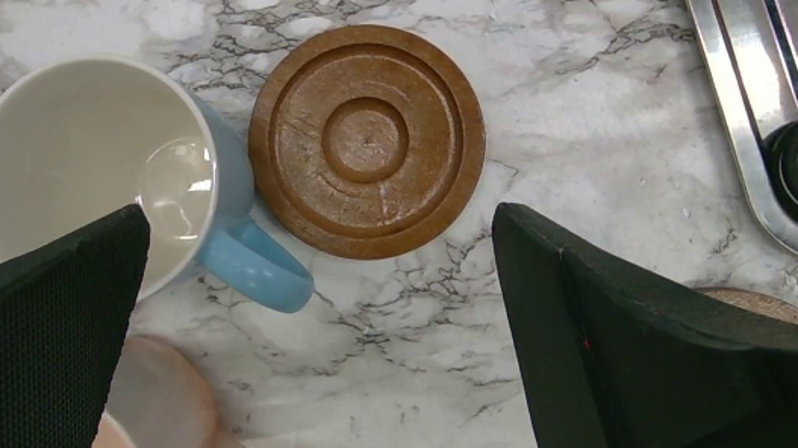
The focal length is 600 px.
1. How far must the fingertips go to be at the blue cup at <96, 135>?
~13.5 centimetres.
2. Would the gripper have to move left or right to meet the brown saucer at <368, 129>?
Right.
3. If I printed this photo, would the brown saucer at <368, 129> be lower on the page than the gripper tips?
No.
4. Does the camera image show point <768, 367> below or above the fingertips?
Below.
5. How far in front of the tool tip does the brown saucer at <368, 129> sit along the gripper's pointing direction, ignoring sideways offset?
~10.3 centimetres.
